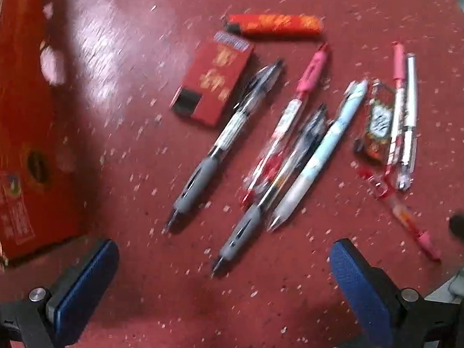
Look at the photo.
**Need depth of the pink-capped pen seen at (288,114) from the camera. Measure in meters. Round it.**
~0.17 m.

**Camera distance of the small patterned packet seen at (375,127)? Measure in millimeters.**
~177 mm.

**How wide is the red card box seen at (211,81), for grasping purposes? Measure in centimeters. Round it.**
~4 cm.

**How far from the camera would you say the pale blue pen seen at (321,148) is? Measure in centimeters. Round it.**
~17 cm.

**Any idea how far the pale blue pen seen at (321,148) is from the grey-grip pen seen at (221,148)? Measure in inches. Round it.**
~3 in.

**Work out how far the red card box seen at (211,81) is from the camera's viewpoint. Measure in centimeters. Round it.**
~17 cm.

